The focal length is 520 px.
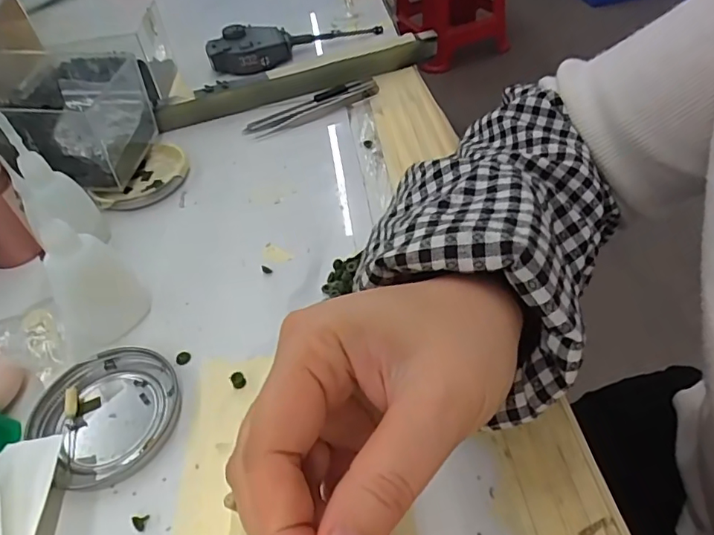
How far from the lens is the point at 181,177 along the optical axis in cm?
42.6

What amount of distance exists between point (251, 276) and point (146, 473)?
0.14 m

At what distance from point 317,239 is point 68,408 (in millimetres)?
181

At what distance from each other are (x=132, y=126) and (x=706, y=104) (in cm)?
40.3

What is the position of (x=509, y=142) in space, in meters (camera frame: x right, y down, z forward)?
(0.091, -0.075, 0.313)

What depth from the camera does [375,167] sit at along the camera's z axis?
41.8cm

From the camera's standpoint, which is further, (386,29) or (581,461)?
(386,29)

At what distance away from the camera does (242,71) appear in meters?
0.55

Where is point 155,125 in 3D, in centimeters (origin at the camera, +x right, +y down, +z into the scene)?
(-17.7, -12.4, 46.1)

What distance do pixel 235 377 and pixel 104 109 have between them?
11.21 inches

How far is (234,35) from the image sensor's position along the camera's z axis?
1.810ft

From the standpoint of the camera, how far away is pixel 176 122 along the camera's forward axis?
0.49 metres

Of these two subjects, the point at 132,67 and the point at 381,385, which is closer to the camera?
the point at 381,385

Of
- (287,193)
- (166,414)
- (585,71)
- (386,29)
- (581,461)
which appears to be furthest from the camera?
(386,29)

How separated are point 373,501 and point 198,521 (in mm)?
140

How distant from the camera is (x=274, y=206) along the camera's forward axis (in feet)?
1.31

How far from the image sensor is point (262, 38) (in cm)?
54.9

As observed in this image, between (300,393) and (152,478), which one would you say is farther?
(152,478)

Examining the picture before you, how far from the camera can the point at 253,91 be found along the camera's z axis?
1.601ft

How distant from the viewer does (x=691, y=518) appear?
0.35 meters

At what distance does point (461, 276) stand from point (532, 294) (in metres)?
0.03

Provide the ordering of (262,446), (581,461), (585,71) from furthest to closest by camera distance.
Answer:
(585,71)
(581,461)
(262,446)

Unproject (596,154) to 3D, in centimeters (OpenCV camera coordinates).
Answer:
(13.6, -6.4, 29.9)
